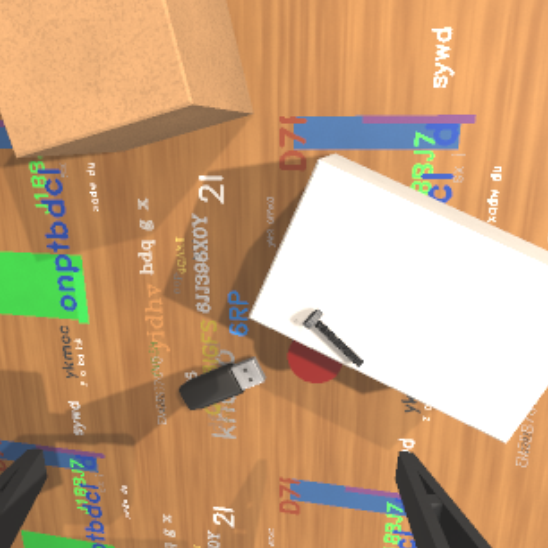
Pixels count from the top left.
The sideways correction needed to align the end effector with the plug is 0.9 centimetres left.
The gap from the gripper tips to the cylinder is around 8.4 centimetres.
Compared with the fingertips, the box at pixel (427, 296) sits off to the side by 6.2 centimetres right.
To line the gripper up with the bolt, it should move 3.3 centimetres right and 1.9 centimetres up.
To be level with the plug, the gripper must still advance 9.7 centimetres.
